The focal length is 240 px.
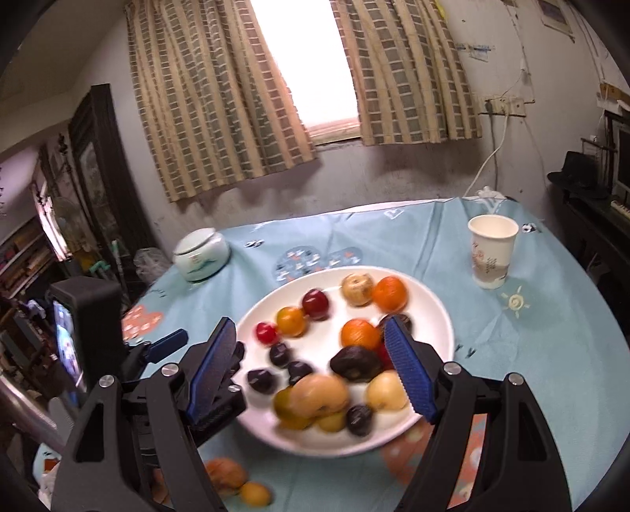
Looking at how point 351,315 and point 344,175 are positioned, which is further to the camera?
point 344,175

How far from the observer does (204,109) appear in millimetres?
887

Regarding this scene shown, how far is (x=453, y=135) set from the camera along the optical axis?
0.67m

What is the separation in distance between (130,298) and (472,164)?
2.28 metres

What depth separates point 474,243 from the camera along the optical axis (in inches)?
10.28

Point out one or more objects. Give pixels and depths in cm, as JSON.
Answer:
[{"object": "white plate", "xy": [428, 303], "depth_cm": 25.4}, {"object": "large tan fruit", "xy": [319, 395], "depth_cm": 16.0}, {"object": "pale lidded jar", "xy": [201, 254], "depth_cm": 48.6}, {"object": "small red fruit", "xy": [266, 332], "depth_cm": 28.4}, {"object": "paper cup", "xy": [491, 250], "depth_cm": 23.6}]

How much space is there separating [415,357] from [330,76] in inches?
40.84

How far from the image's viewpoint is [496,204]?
40.8cm

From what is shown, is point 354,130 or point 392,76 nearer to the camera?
point 392,76

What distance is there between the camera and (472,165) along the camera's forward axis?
80.7cm

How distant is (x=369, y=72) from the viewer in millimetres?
659

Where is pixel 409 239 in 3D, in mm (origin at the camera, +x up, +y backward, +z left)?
(32, -418, -179)

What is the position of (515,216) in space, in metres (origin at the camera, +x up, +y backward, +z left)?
(0.082, -0.351, -0.404)

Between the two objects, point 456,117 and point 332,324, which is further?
point 456,117

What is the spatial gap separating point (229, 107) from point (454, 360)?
3.442 feet

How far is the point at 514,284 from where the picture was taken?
24.1 cm

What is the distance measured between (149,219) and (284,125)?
3.886 feet

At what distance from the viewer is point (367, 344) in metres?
0.22
